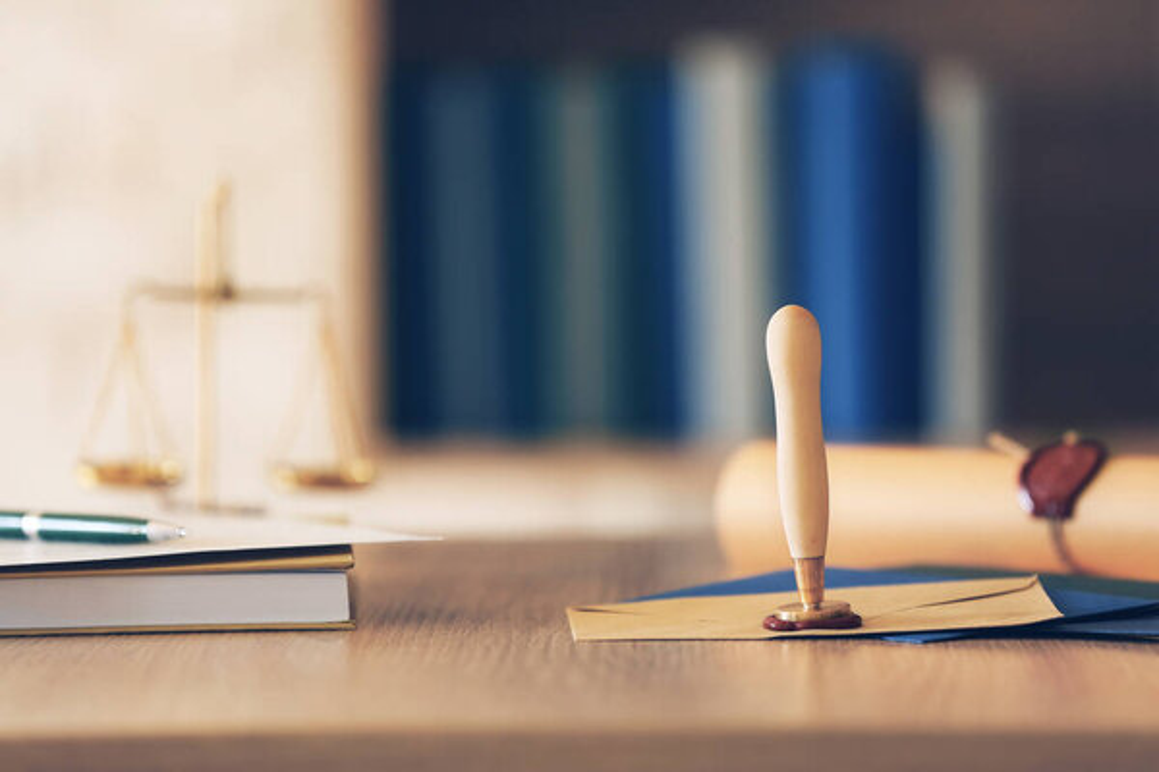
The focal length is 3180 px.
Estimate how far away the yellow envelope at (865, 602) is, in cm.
98.8
